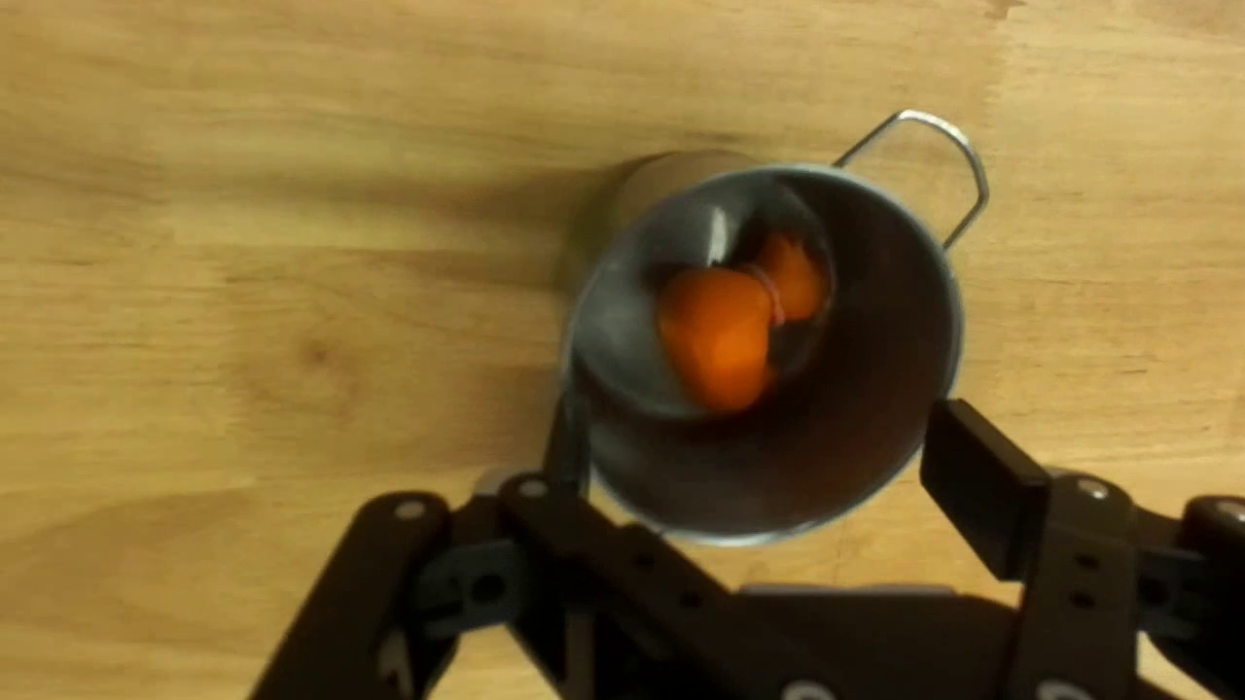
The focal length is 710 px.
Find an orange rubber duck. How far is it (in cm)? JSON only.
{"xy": [720, 302], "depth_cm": 19.6}
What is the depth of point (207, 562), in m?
0.228
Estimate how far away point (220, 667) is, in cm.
24.1
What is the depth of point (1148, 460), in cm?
28.5
